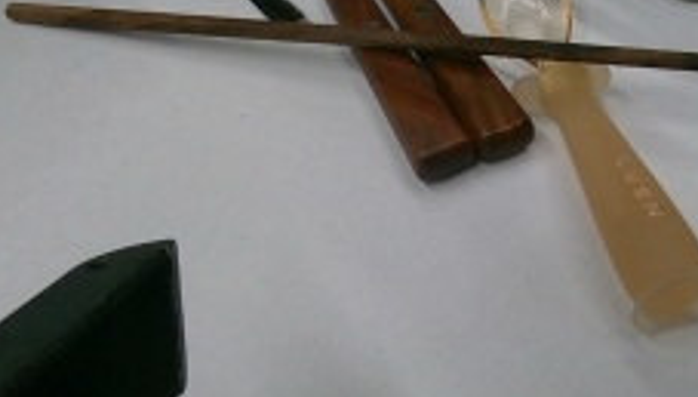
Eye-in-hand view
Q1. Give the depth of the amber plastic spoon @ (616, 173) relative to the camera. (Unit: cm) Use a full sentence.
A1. In camera coordinates, the amber plastic spoon @ (616, 173) has a depth of 14.7 centimeters.

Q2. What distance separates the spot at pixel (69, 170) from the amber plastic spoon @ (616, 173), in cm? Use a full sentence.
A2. The distance of the spot at pixel (69, 170) from the amber plastic spoon @ (616, 173) is about 15.8 centimeters.

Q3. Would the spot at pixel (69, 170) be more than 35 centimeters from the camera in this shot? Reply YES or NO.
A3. NO.

